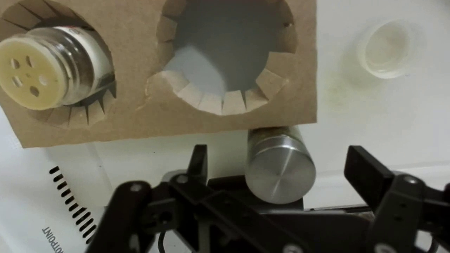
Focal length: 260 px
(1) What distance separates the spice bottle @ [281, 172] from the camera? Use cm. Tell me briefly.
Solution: Seen from the camera, the spice bottle @ [281, 172] lies at a depth of 16.3 cm.
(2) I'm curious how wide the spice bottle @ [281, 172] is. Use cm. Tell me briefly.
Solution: Edge to edge, the spice bottle @ [281, 172] spans 4.3 cm.
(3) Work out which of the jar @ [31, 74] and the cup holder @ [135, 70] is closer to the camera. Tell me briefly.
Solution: Of the jar @ [31, 74] and the cup holder @ [135, 70], nearest the camera position is the jar.
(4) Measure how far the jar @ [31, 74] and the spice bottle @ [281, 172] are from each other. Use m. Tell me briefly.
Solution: The vector from the jar @ [31, 74] to the spice bottle @ [281, 172] has a length of 0.151 m.
